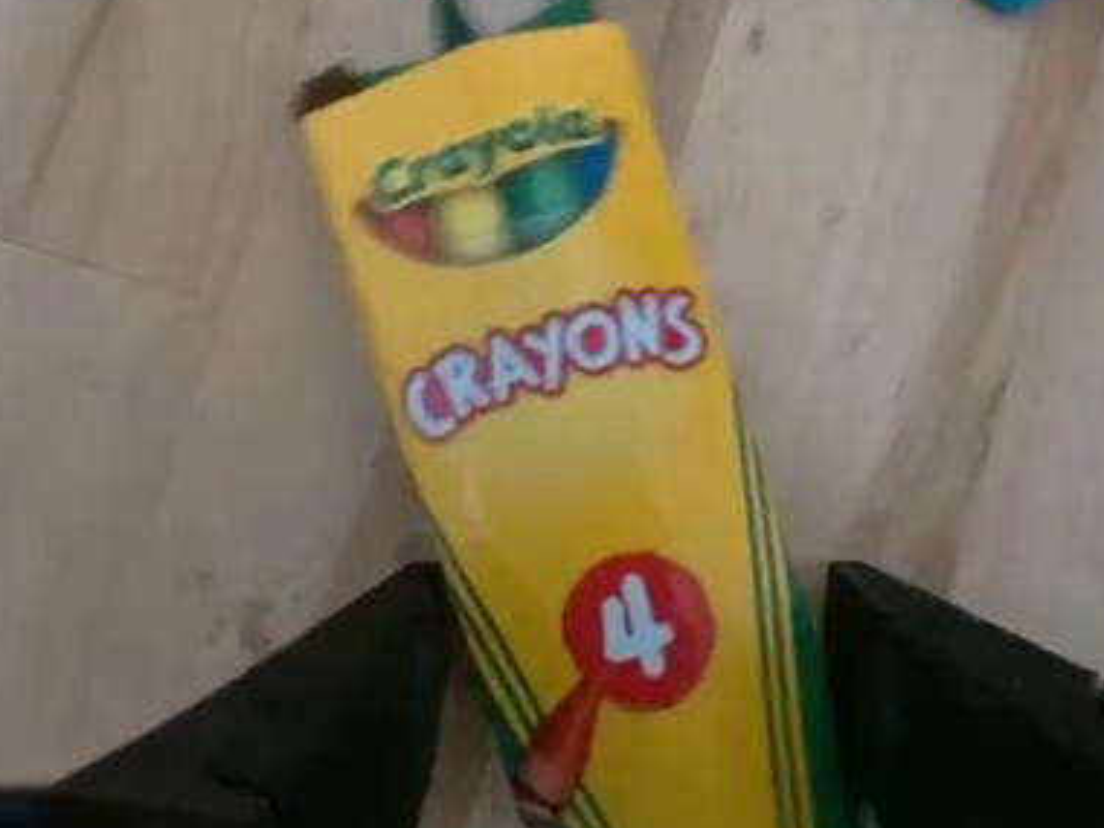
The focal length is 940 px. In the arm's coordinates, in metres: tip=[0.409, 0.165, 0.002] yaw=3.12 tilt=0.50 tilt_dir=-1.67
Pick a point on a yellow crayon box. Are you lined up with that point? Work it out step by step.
Yellow crayon box: at (582, 463)
Spot straight below the gripper: (635, 592)
Error right in the picture ≈ -0.007 m
Error up in the picture ≈ 0.013 m
Picture right, in the arm's axes = (cos(yaw), sin(yaw)) = (cos(3.12), sin(3.12)) = (-1.000, 0.022)
Picture up, in the arm's axes = (-sin(yaw), cos(yaw)) = (-0.022, -1.000)
Move = error right × picture right + error up × picture up = -0.007 × (-1.000, 0.022) + 0.013 × (-0.022, -1.000) = (0.007, -0.013) m
Target = tip + move = (0.409, 0.165) + (0.007, -0.013) = (0.416, 0.152) m
Length of the move = √(0.007² + (-0.013)²) = 0.015 m
Lined up (within 0.02 m)? 0.015 < 0.02, so yes
